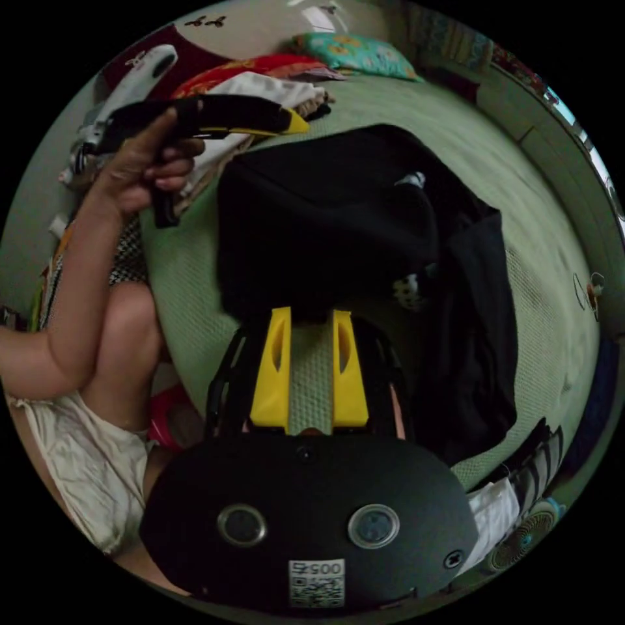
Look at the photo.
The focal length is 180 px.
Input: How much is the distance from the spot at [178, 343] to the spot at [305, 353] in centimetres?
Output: about 18.9 centimetres
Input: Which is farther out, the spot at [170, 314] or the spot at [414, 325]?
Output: the spot at [170, 314]
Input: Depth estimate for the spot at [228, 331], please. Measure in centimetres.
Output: about 20.7 centimetres
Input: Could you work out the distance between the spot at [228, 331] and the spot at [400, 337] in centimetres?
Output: about 20.3 centimetres
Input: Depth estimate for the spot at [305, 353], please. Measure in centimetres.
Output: about 19.8 centimetres
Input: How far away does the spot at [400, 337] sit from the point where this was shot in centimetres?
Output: about 19.3 centimetres
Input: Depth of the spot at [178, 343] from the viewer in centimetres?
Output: about 22.1 centimetres
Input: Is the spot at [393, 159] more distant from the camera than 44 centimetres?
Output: no
